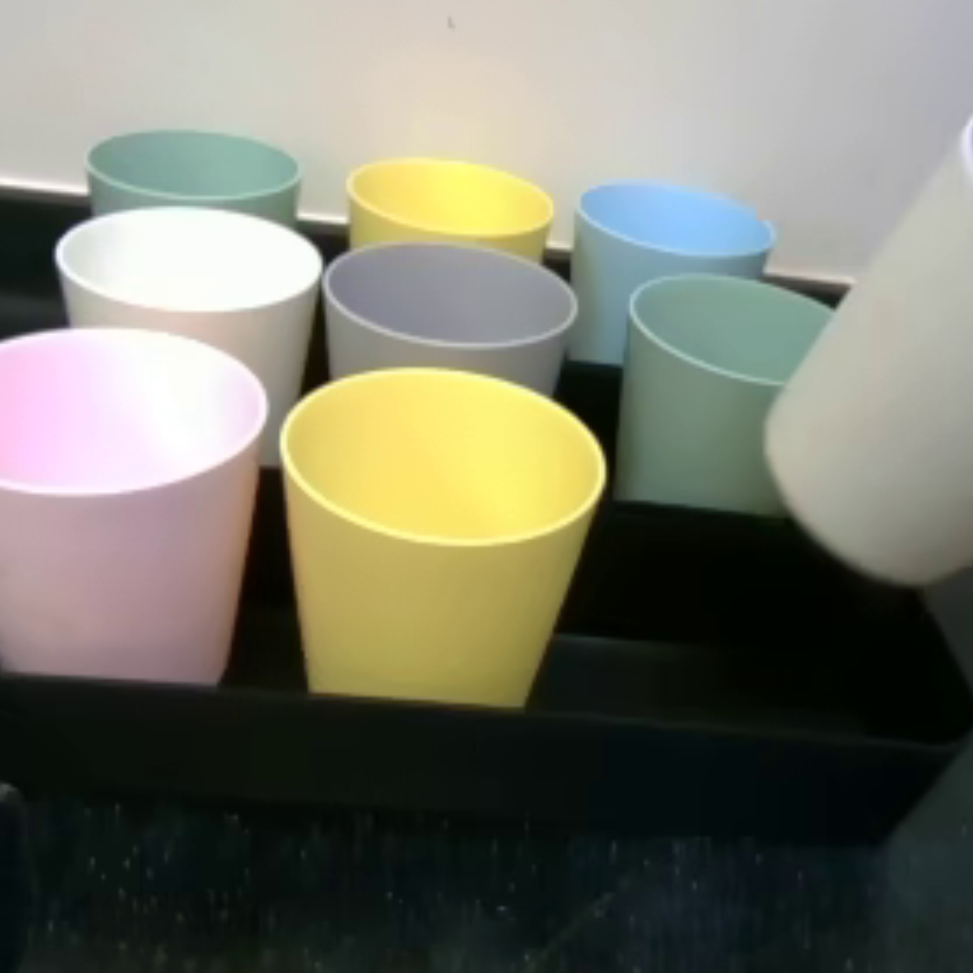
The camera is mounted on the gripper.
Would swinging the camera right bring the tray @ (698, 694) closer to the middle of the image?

yes

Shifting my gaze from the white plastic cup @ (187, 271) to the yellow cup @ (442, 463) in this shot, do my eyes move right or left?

right

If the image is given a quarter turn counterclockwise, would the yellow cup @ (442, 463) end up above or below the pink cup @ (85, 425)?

above

